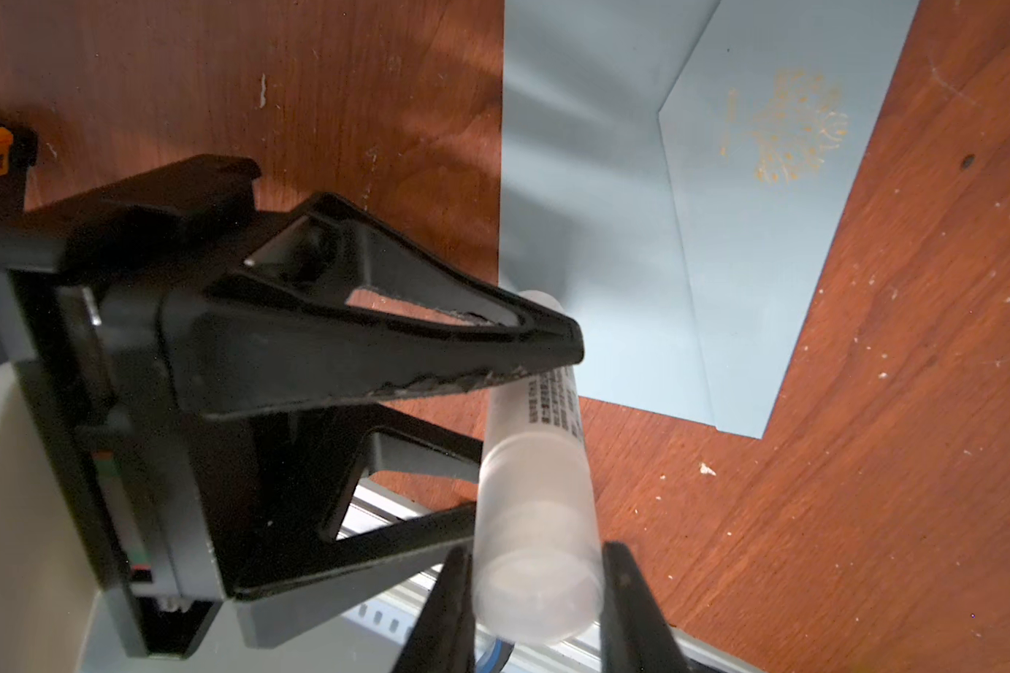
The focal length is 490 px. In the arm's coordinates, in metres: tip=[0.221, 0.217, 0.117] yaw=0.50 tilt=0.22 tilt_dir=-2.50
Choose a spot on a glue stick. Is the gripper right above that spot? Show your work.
Glue stick: pixel (539, 574)
Going straight down, the gripper lands at: (531, 573)
Offset right in the picture ≈ 0.003 m
Offset up in the picture ≈ 0.009 m
Picture right, in the arm's axes = (cos(yaw), sin(yaw)) = (cos(0.50), sin(0.50)) = (0.878, 0.479)
Picture up, in the arm's axes = (-sin(yaw), cos(yaw)) = (-0.479, 0.878)
Move = offset right × picture right + offset up × picture up = 0.003 × (0.878, 0.479) + 0.009 × (-0.479, 0.878) = (-0.002, 0.009) m
Target = tip + move = (0.221, 0.217) + (-0.002, 0.009) = (0.219, 0.226) m
Distance to move = √((-0.002)² + 0.009²) = 0.009 m
Lined up (within 0.02 m)? 0.009 < 0.02, so yes
